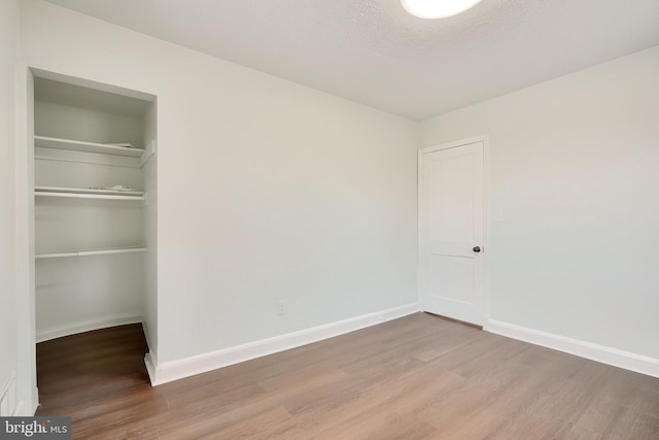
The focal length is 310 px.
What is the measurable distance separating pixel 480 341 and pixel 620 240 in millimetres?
1477

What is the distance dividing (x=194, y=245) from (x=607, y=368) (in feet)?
11.4

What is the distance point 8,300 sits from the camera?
158 centimetres

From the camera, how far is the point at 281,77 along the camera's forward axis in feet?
9.38

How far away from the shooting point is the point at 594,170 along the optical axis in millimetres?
2676

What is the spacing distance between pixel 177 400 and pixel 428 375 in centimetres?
182

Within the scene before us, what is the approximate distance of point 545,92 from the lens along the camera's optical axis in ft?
9.69

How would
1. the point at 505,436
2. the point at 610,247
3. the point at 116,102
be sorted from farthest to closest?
the point at 116,102, the point at 610,247, the point at 505,436

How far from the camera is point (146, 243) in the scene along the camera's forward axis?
312cm

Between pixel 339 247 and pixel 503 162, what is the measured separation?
1.98 meters

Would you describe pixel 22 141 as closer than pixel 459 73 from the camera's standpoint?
Yes

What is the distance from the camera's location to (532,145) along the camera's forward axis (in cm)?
306

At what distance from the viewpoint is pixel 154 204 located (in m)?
2.38

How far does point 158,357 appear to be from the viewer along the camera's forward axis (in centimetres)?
228

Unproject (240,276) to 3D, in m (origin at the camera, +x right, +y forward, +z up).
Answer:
(-0.77, 2.63, -0.49)

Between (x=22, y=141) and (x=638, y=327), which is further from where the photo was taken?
(x=638, y=327)

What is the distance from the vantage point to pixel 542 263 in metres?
2.99

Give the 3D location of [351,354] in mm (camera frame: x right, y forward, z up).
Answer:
(200, 2771, -1221)

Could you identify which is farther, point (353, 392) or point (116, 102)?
point (116, 102)

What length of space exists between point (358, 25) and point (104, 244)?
3431 mm

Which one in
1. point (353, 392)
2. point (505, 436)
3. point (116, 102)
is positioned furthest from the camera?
point (116, 102)

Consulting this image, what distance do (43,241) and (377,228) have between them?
3.53m

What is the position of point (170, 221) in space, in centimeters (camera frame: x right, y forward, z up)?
(-119, 230, -1)
